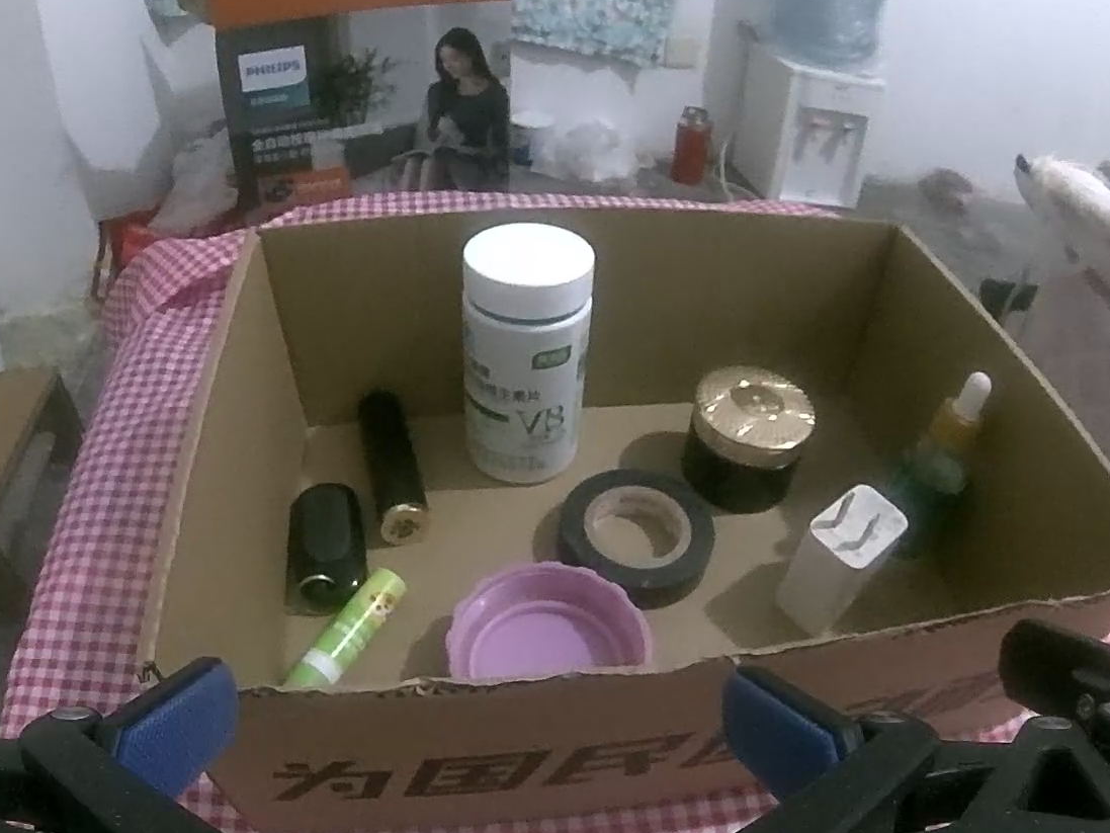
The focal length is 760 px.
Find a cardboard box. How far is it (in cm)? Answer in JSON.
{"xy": [339, 310], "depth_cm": 32.3}
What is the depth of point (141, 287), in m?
0.46
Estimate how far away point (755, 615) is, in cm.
29.3
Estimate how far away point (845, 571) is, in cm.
25.4
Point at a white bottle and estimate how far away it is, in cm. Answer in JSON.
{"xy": [525, 278], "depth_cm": 26.9}
